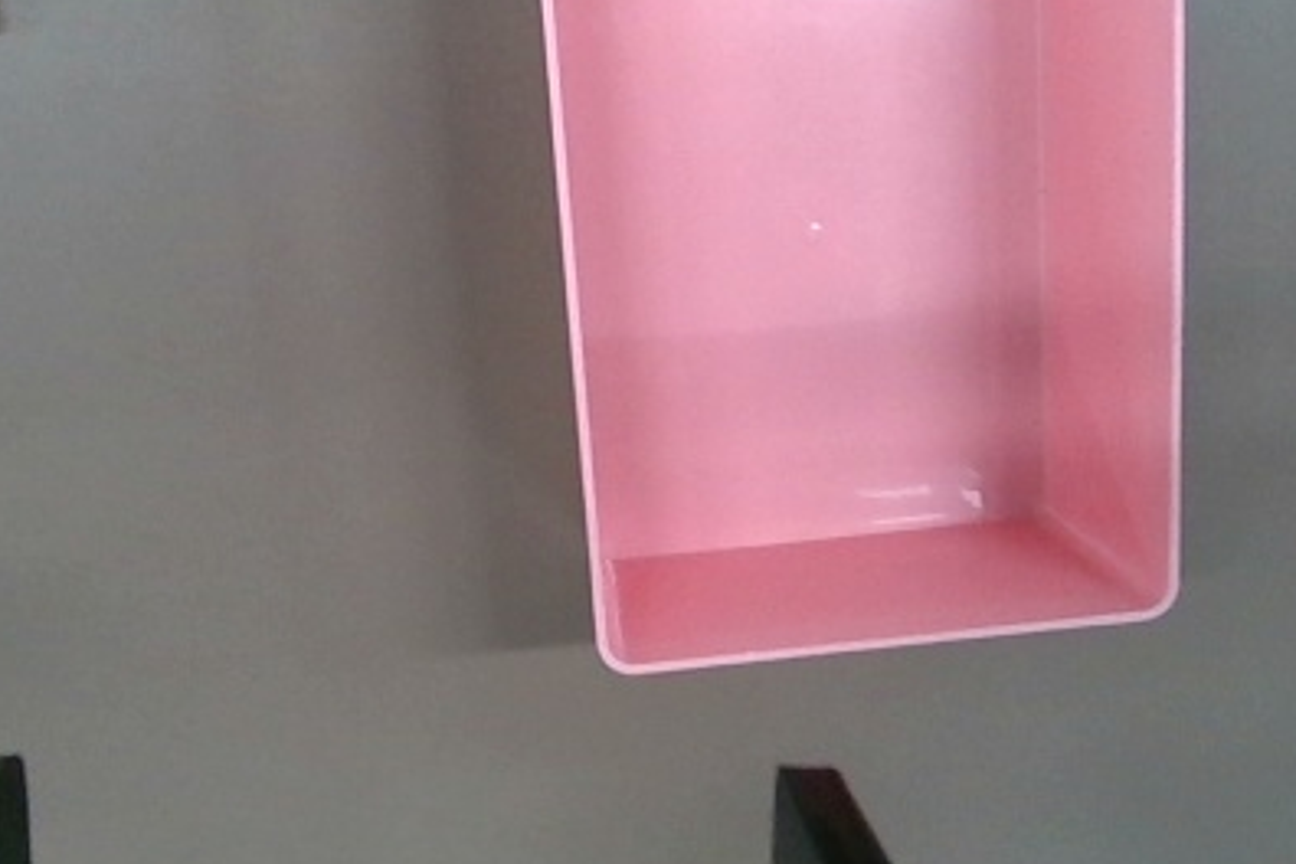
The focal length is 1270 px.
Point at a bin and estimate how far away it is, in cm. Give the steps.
Pixel: (571, 260)
Endpoints: (566, 267), (1182, 213)
Size in pixels = √((1182 - 566)² + (267 - 213)²) = 618 px
Physical size ≈ 25.5 cm
Depth = focal length · physical size / size in pixels = 1270 · 25.5 / 618 = 52.4 cm
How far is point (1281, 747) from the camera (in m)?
0.64
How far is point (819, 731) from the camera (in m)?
0.63
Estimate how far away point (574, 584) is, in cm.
61.5
